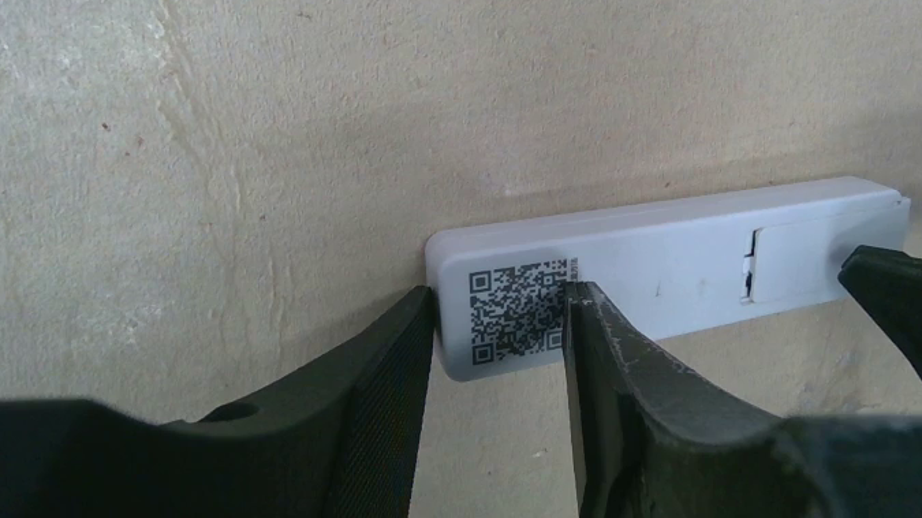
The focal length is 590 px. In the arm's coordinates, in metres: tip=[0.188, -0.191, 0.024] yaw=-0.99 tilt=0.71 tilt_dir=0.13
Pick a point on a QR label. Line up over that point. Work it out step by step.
QR label: at (518, 306)
Going straight down, the gripper lands at: (507, 291)
Error right in the image ~ 0.002 m
Error up in the image ~ -0.002 m
Image right, in the arm's axes = (cos(yaw), sin(yaw)) = (cos(-0.99), sin(-0.99)) = (0.549, -0.836)
Image up, in the arm's axes = (-sin(yaw), cos(yaw)) = (0.836, 0.549)
Move = error right * image right + error up * image up = 0.002 * (0.549, -0.836) + (-0.002) * (0.836, 0.549) = (-0.001, -0.003) m
Goal = tip + move = (0.188, -0.191) + (-0.001, -0.003) = (0.187, -0.194) m
Length of the move = sqrt((-0.001)**2 + (-0.003)**2) = 0.003 m
Already lined up (within 0.02 m)? 0.003 < 0.02, so yes
